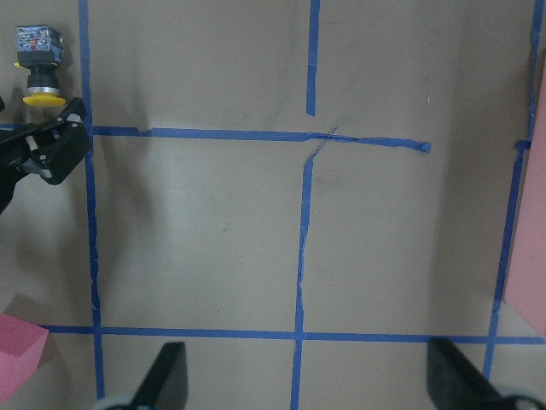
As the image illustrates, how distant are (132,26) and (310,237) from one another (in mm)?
299

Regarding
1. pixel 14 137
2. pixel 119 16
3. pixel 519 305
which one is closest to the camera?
pixel 14 137

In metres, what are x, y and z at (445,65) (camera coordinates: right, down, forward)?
(0.186, -0.153, 0.429)

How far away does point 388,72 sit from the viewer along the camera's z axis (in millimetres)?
429

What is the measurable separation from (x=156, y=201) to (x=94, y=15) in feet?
0.673

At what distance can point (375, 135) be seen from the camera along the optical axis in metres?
0.442

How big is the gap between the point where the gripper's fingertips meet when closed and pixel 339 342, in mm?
354

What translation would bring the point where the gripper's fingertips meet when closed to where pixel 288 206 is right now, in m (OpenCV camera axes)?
(0.005, -0.058, 0.295)

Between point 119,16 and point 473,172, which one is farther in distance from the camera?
point 473,172

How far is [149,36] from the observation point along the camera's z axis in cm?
41.8

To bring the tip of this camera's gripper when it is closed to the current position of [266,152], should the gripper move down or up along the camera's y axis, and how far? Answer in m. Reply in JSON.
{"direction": "up", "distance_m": 0.118}

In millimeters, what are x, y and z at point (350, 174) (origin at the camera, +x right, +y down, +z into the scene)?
(86, -36, 450)

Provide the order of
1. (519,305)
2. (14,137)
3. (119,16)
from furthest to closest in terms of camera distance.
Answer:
(519,305), (119,16), (14,137)

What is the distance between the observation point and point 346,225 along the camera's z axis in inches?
18.16

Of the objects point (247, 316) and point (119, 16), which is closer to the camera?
point (119, 16)

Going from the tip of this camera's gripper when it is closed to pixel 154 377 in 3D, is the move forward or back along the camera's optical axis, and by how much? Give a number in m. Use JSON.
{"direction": "back", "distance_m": 0.040}

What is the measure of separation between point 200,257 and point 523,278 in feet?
1.206

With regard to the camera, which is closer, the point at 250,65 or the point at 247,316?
the point at 250,65

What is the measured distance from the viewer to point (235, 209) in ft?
1.495

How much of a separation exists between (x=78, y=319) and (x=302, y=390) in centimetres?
29.0

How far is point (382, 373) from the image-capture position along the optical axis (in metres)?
0.498

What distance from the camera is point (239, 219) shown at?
45.8 centimetres

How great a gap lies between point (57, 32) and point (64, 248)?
9.30 inches

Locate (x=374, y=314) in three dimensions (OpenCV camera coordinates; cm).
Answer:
(12.3, 13.2, 48.3)

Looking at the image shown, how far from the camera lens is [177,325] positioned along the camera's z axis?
48.2cm

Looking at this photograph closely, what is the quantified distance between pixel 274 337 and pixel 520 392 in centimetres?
32.7

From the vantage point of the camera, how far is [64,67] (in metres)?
0.424
